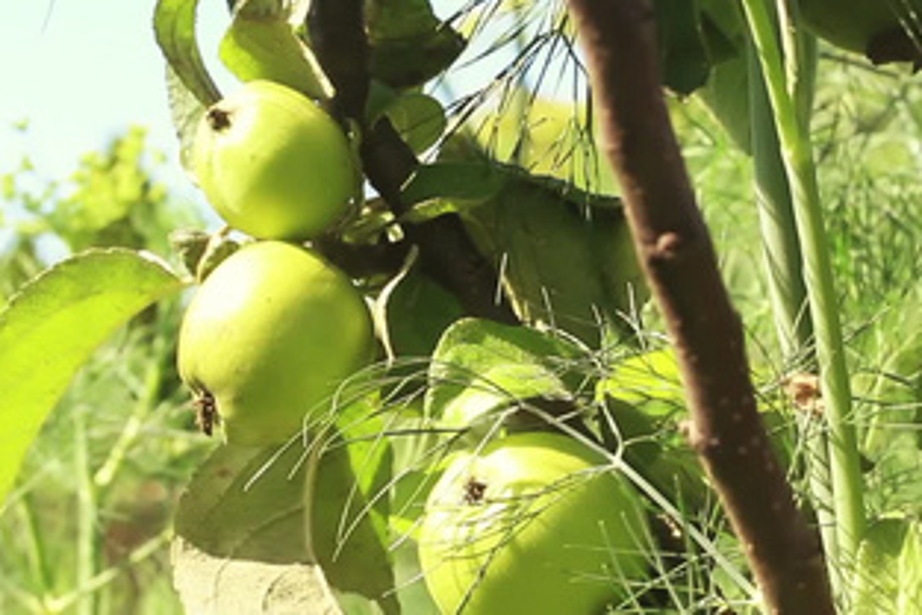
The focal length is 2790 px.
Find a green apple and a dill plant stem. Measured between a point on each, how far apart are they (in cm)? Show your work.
Green apple: at (269, 342), depth ≈ 81.9 cm
Dill plant stem: at (805, 210), depth ≈ 73.5 cm
Offset in the image plane ≈ 15.4 cm
Depth offset = 81.9 - 73.5 = 8.4 cm
Distance = √(offset in the image plane² + depth offset²) = √(15.4² + 8.4²) = 17.5 cm
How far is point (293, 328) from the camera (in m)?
0.82
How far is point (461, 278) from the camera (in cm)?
90.6
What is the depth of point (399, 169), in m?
0.90
